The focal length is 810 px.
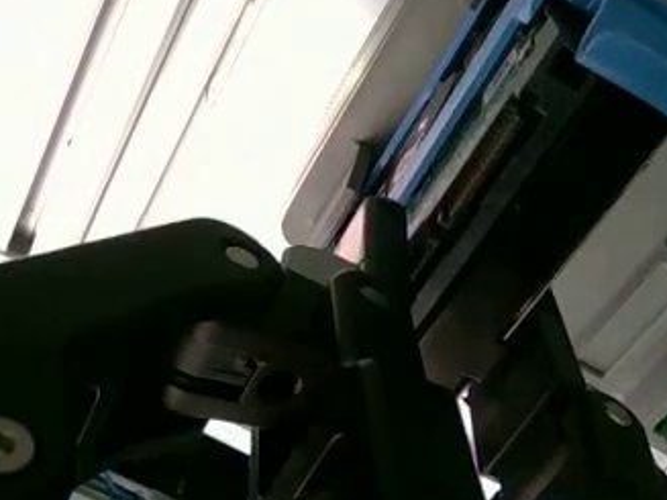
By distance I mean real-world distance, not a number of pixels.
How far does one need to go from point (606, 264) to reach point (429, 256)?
162 mm

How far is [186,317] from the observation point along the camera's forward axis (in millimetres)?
102

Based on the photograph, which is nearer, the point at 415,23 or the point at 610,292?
the point at 415,23

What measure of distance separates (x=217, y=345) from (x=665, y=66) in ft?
0.257

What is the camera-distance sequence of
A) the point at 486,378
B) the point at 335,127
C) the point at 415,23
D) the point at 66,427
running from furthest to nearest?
the point at 335,127, the point at 415,23, the point at 486,378, the point at 66,427

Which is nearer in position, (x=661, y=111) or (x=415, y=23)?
(x=661, y=111)

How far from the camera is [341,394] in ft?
0.320

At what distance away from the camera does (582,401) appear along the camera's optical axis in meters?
0.119

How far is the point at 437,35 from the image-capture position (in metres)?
0.262

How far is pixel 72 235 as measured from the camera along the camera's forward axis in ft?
1.047

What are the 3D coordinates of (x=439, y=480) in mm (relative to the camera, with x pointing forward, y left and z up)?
(83, -11, -24)

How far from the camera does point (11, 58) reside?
291 millimetres

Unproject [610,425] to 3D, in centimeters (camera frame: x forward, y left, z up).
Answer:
(11.4, -4.1, -2.6)

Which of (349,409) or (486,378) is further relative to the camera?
(486,378)

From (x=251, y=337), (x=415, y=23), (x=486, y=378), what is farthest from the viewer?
(x=415, y=23)

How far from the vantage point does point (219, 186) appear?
302 millimetres

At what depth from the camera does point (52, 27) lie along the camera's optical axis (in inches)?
11.20

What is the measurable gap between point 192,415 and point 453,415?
0.038 metres

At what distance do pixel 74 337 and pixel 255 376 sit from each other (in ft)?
0.106

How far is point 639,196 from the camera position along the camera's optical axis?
27.0 centimetres

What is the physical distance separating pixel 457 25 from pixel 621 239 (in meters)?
0.092

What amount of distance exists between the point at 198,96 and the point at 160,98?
0.045 feet

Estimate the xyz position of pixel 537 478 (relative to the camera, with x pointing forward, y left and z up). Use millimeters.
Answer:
(117, -31, -34)
